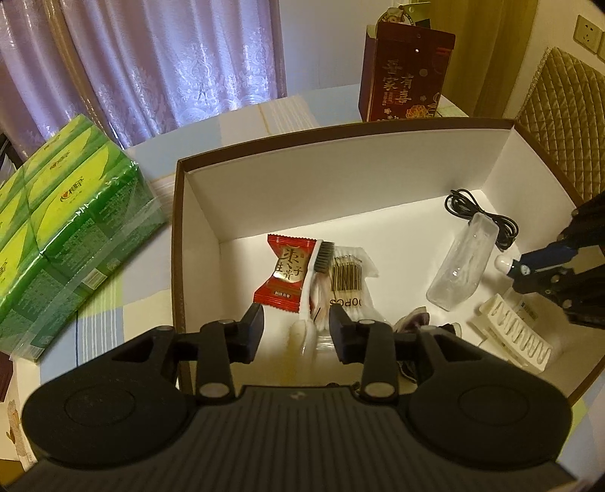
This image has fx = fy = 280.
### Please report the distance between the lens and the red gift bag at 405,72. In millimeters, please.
289mm

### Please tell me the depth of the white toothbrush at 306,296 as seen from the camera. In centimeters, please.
22.7cm

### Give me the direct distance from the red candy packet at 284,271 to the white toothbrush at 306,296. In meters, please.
0.029m

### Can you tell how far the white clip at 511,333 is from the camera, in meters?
0.175m

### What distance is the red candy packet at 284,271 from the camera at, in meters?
0.237m

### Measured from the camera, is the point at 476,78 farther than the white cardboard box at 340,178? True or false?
true

